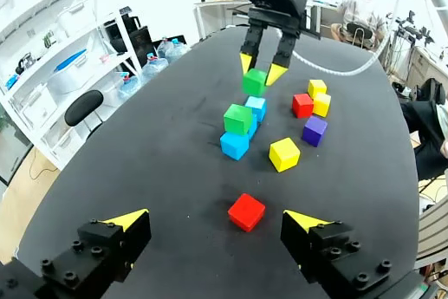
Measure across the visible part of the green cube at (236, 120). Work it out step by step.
Actual span ≈ 3.9 cm
Edges: (234, 132), (241, 105)
Apparent span = sqrt((241 - 234)^2 + (132 - 105)^2) = 28 px
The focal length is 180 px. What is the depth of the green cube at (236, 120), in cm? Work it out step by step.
Distance = focal length * actual span / apparent span = 180 * 3.9 / 28 = 25.1 cm
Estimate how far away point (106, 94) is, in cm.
138.2
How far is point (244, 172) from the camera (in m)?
0.250
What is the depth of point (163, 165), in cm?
28.0
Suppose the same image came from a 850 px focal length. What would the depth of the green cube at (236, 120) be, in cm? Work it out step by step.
Distance = focal length * actual span / apparent span = 850 * 3.9 / 28 = 118.4 cm
